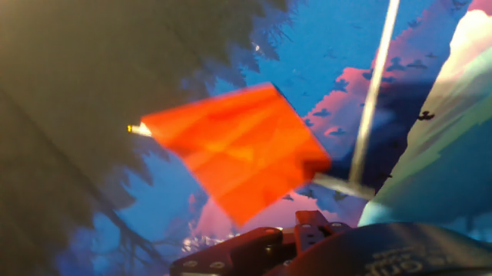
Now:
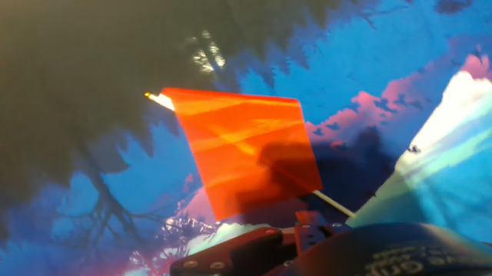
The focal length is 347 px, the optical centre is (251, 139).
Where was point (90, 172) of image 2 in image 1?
[105, 211]
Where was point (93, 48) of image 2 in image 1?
[72, 99]
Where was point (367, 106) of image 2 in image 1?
[356, 82]
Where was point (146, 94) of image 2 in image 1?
[128, 127]
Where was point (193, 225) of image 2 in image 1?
[207, 243]
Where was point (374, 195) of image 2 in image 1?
[390, 176]
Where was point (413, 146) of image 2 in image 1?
[425, 112]
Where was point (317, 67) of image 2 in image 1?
[288, 56]
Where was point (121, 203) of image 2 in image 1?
[139, 233]
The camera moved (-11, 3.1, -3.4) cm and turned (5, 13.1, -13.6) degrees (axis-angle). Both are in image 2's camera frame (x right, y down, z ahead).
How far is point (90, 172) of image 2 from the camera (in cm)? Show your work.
Match in image 1: (105, 211)
Lens distortion: small
With the camera's turn undone = (105, 211) rotated by (-5, -13.1, 13.6) degrees = (-24, 203)
Shift in x = -24 - 90 = -114 px
Pixels from centre = -24 - 251 = -275 px
Depth = (focal length * move right - pixels from centre * move ahead) / shift = (347 * (-11) - (-275) * (-3.4)) / (-114) = (-3817 - 935) / (-114) = -4752 / (-114) = 41.7 cm
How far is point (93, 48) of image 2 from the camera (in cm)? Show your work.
Match in image 1: (72, 99)
Lens distortion: small
With the camera's turn undone = (72, 99) rotated by (-5, -13.1, 13.6) degrees = (-26, 68)
Shift in x = -26 - 93 = -119 px
Pixels from centre = -26 - 251 = -277 px
Depth = (focal length * move right - pixels from centre * move ahead) / shift = (347 * (-11) - (-277) * (-3.4)) / (-119) = (-3817 - 941.8) / (-119) = -4758.8 / (-119) = 40.0 cm
